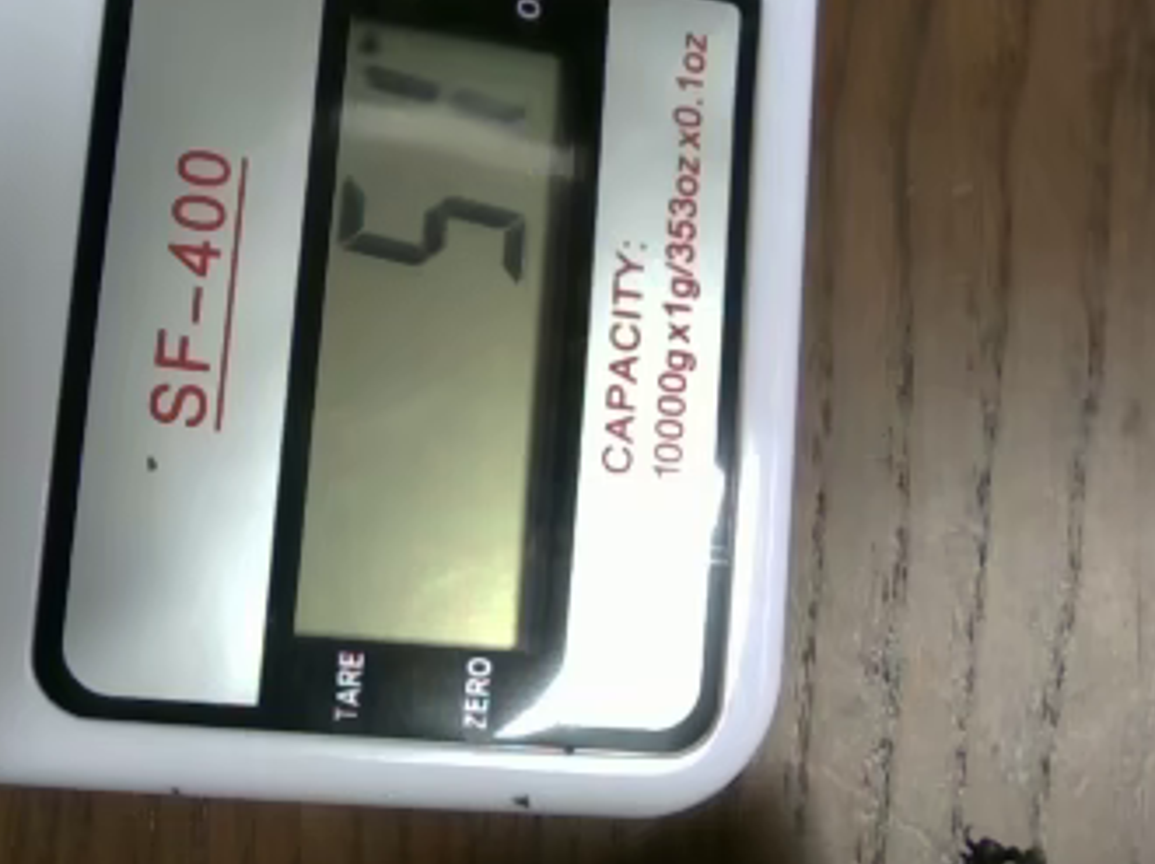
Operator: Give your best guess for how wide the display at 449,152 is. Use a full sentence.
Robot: For the display at 449,152, the width is 2cm.
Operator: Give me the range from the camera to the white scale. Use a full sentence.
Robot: The distance between the lens and the white scale is 9cm.
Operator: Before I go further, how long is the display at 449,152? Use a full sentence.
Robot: Judging from the image, the display at 449,152 is about 5cm long.
